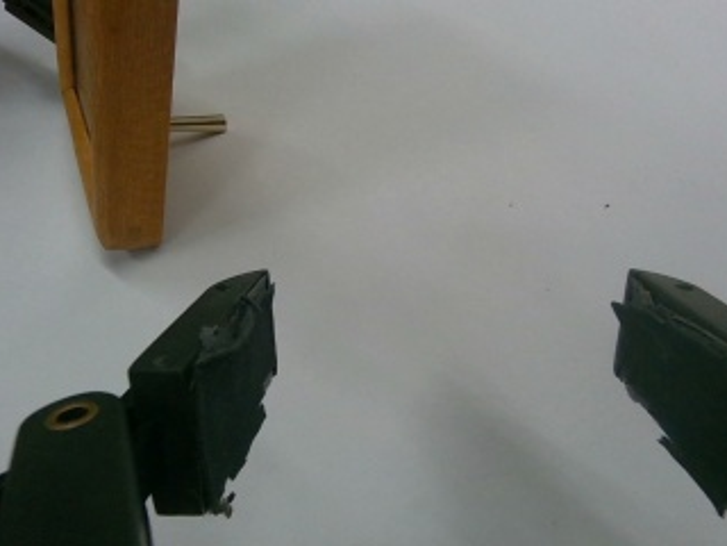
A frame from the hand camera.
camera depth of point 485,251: 0.177m
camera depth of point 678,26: 0.260m
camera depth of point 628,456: 0.127m
